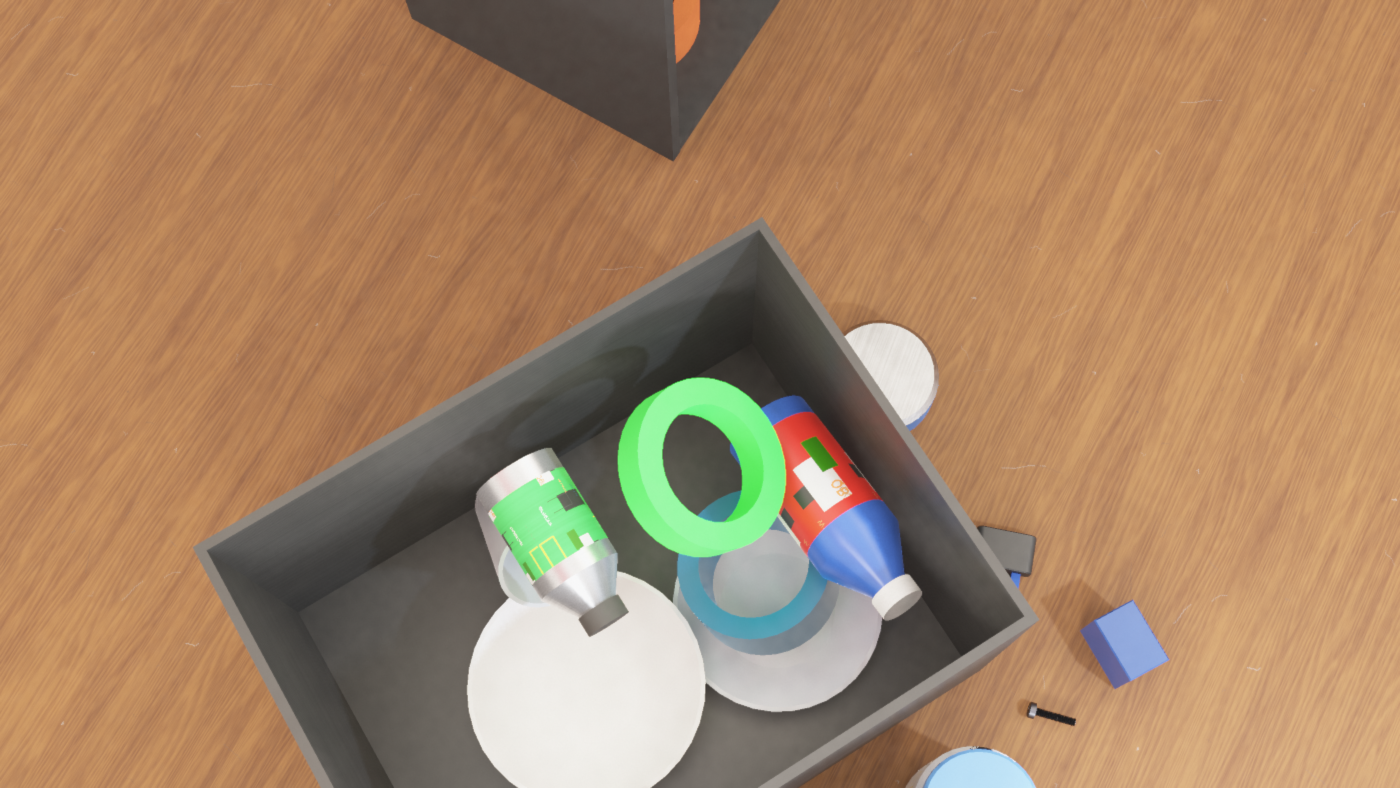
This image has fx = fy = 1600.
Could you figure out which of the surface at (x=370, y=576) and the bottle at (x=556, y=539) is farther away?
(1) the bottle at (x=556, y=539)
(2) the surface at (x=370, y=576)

2

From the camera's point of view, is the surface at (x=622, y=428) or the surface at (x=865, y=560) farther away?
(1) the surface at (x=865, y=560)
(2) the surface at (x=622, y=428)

2

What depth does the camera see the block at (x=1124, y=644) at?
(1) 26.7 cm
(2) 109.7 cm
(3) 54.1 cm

2

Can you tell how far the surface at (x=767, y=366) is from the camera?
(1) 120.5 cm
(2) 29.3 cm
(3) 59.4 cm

1

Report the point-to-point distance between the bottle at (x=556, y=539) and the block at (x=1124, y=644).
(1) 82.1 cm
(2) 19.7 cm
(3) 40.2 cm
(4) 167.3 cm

3

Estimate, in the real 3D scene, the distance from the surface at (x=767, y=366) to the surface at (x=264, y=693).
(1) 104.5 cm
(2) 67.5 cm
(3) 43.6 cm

3

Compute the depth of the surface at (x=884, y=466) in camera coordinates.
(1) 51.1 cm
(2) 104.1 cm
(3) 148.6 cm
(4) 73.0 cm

2

